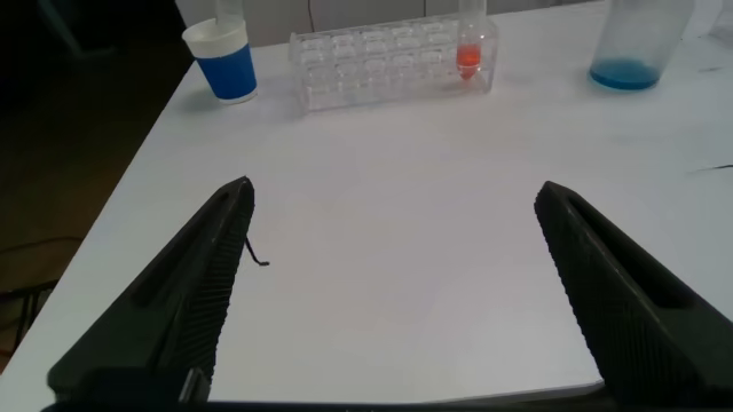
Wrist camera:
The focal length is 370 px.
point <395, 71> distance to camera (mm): 434
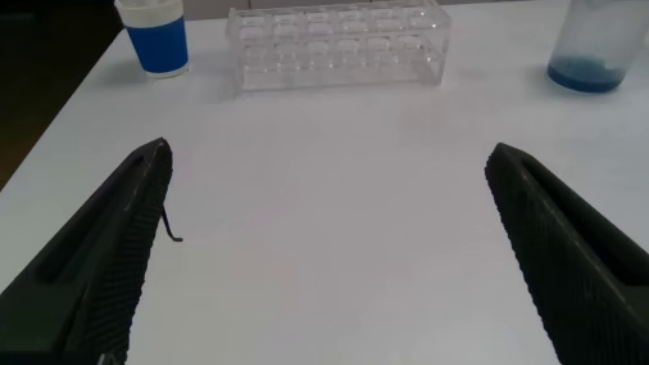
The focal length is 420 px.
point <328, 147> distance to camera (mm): 395
